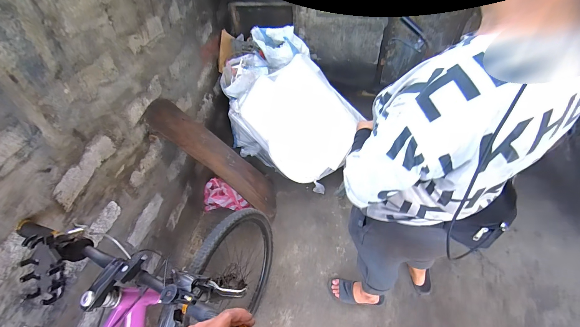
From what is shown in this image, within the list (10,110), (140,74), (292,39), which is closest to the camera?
(10,110)

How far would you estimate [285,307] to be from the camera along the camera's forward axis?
1.32 metres

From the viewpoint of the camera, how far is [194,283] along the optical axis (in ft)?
1.75

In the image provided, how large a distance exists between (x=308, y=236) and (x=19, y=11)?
1471 millimetres

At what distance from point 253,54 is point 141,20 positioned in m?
0.91

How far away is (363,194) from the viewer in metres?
0.53

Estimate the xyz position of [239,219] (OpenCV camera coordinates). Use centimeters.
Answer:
(-20.1, 22.3, 102.4)

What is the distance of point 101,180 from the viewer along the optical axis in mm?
958

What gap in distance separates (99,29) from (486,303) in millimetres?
2068

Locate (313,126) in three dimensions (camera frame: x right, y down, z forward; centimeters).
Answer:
(16.4, -25.7, 178.0)

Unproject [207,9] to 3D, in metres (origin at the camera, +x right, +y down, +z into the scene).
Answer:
(-0.554, -1.032, 1.727)

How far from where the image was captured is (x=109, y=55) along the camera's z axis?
95.5 cm

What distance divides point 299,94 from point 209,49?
709 mm

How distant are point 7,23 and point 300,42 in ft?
5.40

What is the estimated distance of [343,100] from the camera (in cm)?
188.0

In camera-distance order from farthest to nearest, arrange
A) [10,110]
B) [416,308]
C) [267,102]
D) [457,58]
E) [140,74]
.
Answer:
[267,102] → [416,308] → [140,74] → [10,110] → [457,58]

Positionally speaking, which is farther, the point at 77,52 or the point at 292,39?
the point at 292,39

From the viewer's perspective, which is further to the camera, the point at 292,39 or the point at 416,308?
the point at 292,39

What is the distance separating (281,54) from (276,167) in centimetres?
80.9

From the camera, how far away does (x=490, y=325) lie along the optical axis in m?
1.23

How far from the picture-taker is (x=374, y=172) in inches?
19.37

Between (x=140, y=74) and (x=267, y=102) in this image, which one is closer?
(x=140, y=74)

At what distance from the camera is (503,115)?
352 millimetres
